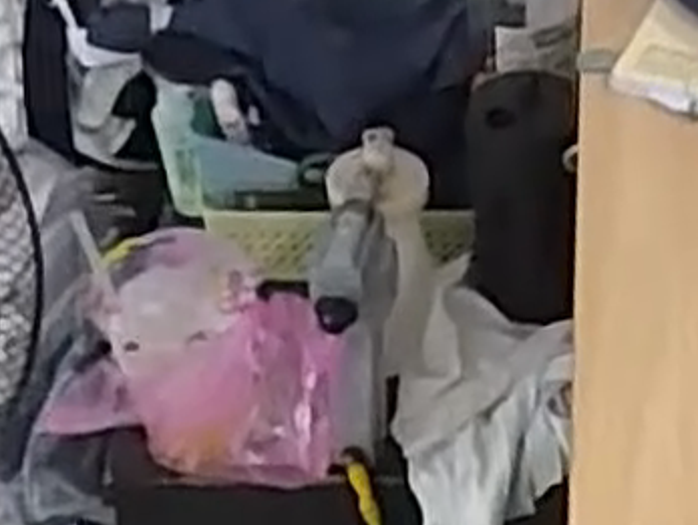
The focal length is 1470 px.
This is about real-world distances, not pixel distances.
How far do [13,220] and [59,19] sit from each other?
0.916 ft

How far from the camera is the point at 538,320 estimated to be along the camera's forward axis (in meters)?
1.15

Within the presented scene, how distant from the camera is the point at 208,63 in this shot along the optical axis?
1.20m

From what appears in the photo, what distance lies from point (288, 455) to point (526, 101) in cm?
30.1

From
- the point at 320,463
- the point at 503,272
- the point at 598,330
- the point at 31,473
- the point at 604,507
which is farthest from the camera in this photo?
the point at 31,473

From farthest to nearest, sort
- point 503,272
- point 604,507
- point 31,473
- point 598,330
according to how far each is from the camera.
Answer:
1. point 31,473
2. point 503,272
3. point 598,330
4. point 604,507

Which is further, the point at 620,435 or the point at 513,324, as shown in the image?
the point at 513,324

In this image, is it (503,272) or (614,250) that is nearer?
(614,250)

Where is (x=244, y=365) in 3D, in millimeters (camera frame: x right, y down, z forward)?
(-73, 72, 1027)

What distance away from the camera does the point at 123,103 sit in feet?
4.96

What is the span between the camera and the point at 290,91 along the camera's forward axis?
4.023 ft

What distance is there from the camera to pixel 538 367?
3.633ft

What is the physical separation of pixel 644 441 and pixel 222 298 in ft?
1.47

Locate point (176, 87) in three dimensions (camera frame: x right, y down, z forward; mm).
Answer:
(-141, -143, 1213)

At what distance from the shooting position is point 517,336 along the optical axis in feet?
3.77

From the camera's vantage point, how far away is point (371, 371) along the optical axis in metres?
1.03

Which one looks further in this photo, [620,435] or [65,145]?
[65,145]

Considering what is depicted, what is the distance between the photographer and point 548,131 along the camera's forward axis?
1044mm

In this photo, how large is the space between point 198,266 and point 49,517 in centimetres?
55.7

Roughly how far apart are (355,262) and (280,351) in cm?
8.5

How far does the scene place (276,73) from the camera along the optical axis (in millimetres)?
1222

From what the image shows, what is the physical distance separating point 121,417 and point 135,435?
0.98 inches

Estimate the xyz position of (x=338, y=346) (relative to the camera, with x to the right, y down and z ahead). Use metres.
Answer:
(-0.007, 0.059, 1.022)
